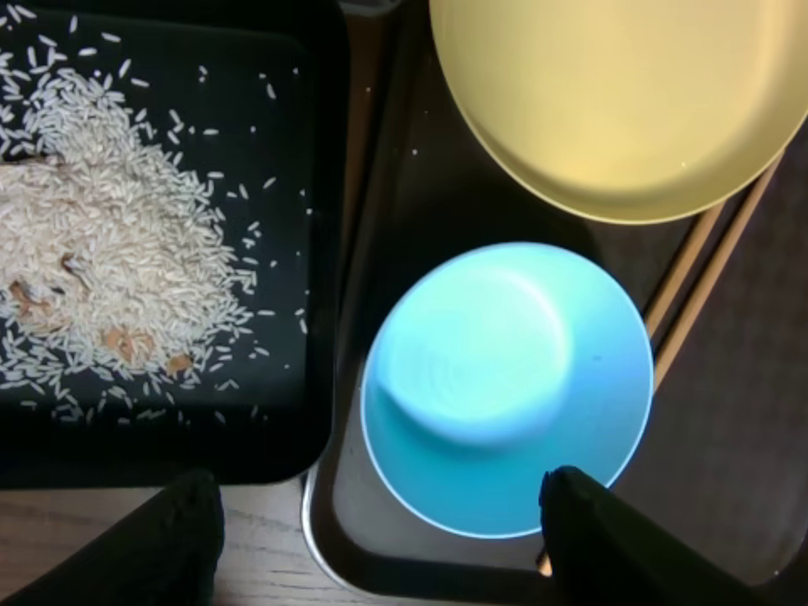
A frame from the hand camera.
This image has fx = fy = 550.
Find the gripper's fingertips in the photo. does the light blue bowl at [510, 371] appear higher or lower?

Higher.

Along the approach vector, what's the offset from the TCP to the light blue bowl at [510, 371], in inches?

6 inches.

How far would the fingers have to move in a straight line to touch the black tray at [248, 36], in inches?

8 inches.

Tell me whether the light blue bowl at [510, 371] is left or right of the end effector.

Right.

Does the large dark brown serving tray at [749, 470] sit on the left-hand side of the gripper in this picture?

No.

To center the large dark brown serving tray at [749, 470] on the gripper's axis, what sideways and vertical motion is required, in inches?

Right: 8 inches; down: 5 inches.

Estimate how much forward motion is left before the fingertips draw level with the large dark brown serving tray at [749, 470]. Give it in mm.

154 millimeters.

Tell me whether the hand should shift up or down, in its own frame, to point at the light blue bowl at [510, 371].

Down.

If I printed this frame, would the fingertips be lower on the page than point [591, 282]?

Yes.

